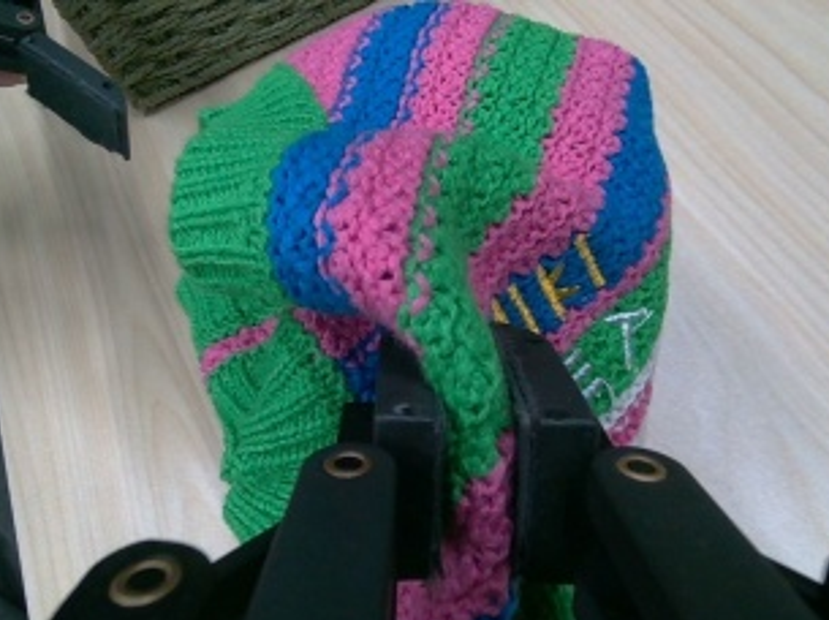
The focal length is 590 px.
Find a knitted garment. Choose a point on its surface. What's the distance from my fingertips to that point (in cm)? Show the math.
Where the fingertips would meet: pixel (448, 360), depth ≈ 11.2 cm
Knitted garment: pixel (466, 246), depth ≈ 9.5 cm
Forward = object depth - fingertip depth = 9.5 - 11.2 = -1.7 cm
Right of the fingertips ≈ 0.2 cm
Down from the fingertips ≈ -1.9 cm
Distance = √(forward² + right² + down²) = √((-1.7)² + 0.2² + (-1.9)²) = 2.6 cm
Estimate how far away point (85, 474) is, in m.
0.232
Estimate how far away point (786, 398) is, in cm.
19.4
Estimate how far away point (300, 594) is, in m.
0.051
